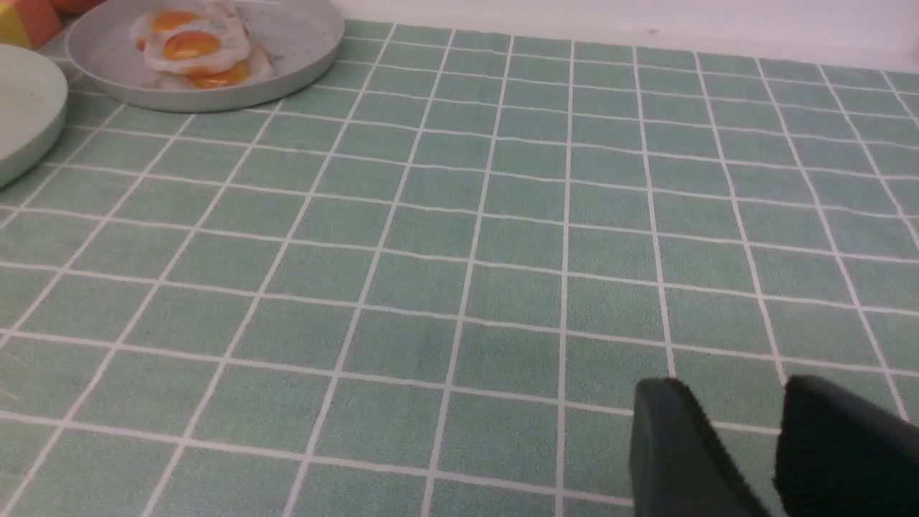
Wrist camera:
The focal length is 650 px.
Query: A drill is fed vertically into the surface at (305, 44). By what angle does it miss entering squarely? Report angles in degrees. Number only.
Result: 4
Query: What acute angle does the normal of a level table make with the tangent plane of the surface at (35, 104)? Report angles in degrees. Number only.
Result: 77
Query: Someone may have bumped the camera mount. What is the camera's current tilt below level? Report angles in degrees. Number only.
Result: 43
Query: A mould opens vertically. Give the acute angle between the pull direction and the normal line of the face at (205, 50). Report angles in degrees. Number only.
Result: 4
